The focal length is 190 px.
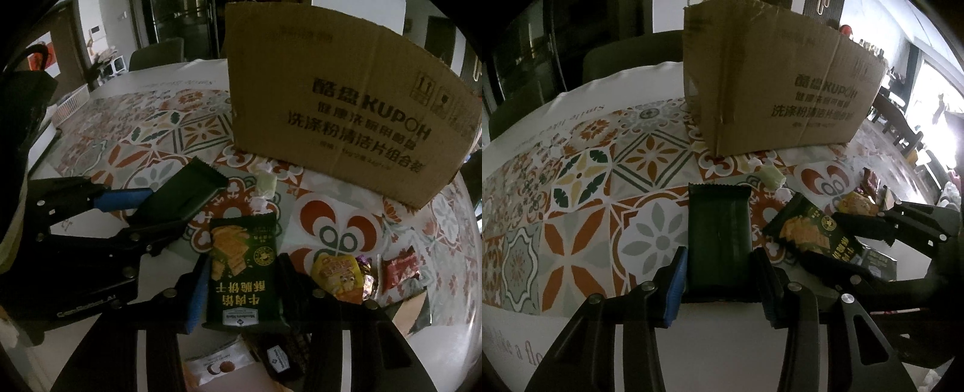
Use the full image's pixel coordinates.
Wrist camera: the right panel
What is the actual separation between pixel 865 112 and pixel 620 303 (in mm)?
322

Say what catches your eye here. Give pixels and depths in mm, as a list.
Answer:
- plain dark green packet (719, 235): 127 mm
- patterned tablecloth (581, 216): 136 mm

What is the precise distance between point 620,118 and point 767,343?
0.313m

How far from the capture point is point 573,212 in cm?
13.8

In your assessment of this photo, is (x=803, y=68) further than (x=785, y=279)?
Yes

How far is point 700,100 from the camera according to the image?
0.165 meters

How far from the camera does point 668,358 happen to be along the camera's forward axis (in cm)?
8.7

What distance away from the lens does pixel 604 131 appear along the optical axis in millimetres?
207

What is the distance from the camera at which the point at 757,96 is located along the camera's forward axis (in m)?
0.128

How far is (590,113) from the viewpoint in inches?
9.52

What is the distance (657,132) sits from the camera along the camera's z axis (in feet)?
0.671

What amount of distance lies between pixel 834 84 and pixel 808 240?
15.3 centimetres

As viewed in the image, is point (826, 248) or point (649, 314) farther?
point (826, 248)

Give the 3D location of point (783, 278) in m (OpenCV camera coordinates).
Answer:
(0.033, 0.039, 0.088)

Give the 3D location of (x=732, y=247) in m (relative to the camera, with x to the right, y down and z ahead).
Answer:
(0.008, 0.028, 0.123)

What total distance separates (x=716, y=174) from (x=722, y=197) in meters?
0.039

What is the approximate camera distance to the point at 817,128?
7.13 inches

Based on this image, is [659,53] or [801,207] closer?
[801,207]
